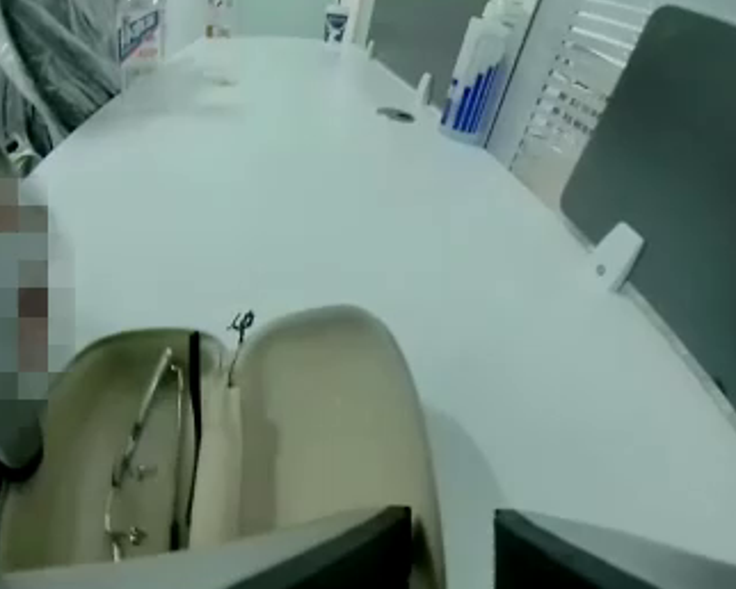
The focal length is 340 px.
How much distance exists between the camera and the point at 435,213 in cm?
34.2

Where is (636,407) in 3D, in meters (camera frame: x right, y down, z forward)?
(0.189, 0.079, 0.188)

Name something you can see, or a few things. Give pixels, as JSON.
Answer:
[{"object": "glasses", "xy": [142, 439]}, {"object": "raised lid", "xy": [316, 439]}]

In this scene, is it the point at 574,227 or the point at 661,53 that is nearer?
the point at 661,53

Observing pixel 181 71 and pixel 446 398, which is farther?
pixel 181 71

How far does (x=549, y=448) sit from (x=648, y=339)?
0.168 metres

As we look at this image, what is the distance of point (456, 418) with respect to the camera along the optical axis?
181mm

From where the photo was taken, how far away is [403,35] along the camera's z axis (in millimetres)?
799

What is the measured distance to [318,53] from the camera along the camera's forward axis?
969 millimetres

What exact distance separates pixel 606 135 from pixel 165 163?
1.507 feet

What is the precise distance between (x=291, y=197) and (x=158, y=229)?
119 millimetres

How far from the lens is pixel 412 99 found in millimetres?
695

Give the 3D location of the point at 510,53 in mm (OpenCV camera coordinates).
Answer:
(195, -374, 443)

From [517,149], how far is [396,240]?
30.9 centimetres

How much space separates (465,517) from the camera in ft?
0.462

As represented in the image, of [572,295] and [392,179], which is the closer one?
[572,295]

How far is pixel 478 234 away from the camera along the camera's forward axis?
1.065 feet

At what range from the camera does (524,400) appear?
0.627 feet
